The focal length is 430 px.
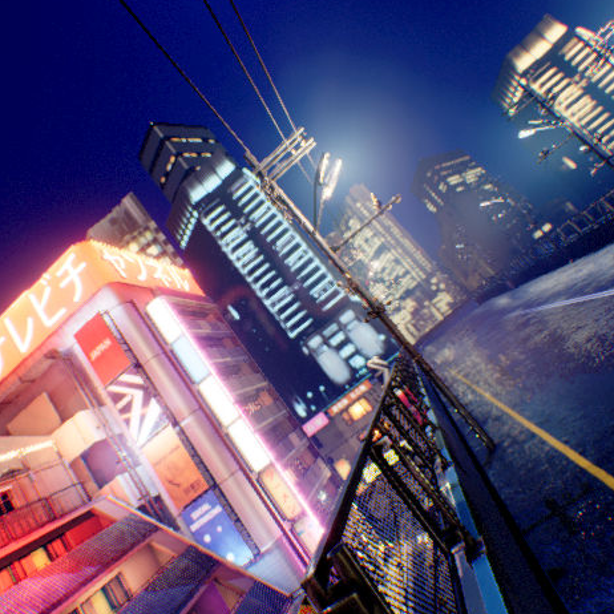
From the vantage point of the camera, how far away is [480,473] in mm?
9073

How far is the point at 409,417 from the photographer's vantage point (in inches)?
250

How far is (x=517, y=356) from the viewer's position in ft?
56.0

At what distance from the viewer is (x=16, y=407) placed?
29.5 metres

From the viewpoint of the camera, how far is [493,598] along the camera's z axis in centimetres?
310

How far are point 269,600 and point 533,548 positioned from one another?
18.3 metres

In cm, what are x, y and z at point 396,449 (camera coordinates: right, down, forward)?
(79, 130, 396)

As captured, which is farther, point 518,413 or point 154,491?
point 154,491

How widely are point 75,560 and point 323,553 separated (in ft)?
70.4

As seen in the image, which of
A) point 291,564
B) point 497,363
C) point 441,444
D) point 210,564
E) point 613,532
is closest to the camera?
point 613,532

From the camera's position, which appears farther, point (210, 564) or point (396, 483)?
point (210, 564)

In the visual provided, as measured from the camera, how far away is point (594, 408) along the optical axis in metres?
8.43

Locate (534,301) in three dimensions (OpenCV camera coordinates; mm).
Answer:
(14476, -374, 28584)

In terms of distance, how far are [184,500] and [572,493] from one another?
2369cm

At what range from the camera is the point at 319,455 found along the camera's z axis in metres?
39.7

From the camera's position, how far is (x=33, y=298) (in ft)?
97.2

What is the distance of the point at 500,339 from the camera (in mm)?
23965

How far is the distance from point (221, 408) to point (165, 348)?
5530 mm

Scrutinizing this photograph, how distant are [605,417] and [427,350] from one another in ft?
179

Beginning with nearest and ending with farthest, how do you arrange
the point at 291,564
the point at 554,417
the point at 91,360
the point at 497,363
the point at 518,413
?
the point at 554,417 → the point at 518,413 → the point at 497,363 → the point at 291,564 → the point at 91,360

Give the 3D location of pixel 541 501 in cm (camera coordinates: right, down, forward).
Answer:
(349, 294, 677)

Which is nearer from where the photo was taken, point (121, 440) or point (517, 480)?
point (517, 480)

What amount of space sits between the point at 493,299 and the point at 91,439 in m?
52.5
